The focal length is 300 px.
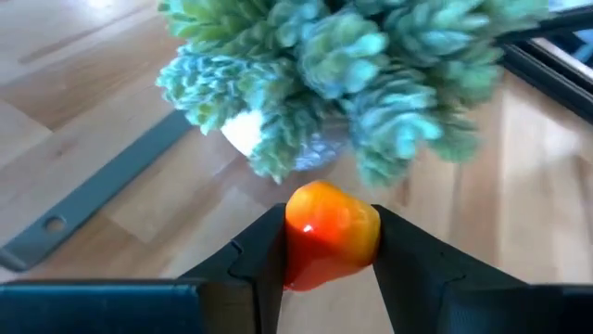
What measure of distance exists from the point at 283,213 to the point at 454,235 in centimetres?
15.9

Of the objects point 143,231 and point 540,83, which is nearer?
point 143,231

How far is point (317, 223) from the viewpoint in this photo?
0.277ft

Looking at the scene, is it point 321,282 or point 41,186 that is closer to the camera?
point 321,282

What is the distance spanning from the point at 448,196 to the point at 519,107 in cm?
19.9

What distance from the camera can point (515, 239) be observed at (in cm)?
22.2

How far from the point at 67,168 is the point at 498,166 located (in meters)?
0.31

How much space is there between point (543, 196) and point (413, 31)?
26.3cm

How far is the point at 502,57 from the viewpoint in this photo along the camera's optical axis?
1.220 ft

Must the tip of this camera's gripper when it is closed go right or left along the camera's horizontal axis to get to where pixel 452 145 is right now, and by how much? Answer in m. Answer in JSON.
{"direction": "right", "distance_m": 0.043}

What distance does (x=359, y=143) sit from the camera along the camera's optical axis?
0.12m

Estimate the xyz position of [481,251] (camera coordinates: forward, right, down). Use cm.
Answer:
(20.4, 12.5, 5.6)

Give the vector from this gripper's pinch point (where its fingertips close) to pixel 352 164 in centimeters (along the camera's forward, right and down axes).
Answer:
(9.6, 2.7, -2.2)

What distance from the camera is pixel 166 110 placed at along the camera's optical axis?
179 mm

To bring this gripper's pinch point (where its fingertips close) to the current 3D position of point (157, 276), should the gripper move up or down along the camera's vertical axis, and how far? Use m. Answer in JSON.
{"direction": "down", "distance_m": 0.029}

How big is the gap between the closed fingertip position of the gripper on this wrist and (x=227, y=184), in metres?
0.08

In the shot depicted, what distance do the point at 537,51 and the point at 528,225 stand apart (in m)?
0.28

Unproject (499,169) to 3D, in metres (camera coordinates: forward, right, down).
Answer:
(0.261, 0.177, 0.000)

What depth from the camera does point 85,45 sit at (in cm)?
18.4

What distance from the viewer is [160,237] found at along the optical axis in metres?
0.14

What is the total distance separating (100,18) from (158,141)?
0.11 m

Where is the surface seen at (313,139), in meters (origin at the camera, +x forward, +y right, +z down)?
(0.142, 0.007, -0.014)

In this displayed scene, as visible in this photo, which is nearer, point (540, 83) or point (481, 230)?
point (481, 230)

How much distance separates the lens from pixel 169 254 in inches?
5.49

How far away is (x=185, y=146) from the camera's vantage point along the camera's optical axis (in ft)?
0.56

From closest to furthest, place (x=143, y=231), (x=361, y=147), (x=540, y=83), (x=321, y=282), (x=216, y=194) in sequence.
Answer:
(x=321, y=282) → (x=361, y=147) → (x=143, y=231) → (x=216, y=194) → (x=540, y=83)

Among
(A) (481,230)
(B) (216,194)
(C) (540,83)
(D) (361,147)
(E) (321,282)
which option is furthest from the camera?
(C) (540,83)
